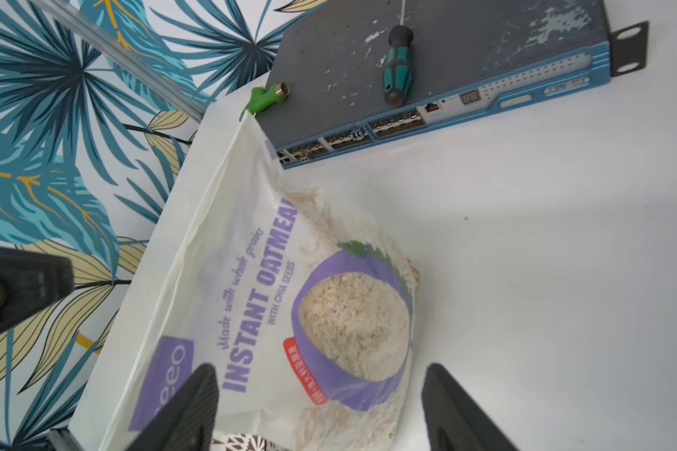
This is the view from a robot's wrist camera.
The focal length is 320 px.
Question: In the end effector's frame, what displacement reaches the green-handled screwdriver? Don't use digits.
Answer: Right: three inches / up: two inches / forward: eleven inches.

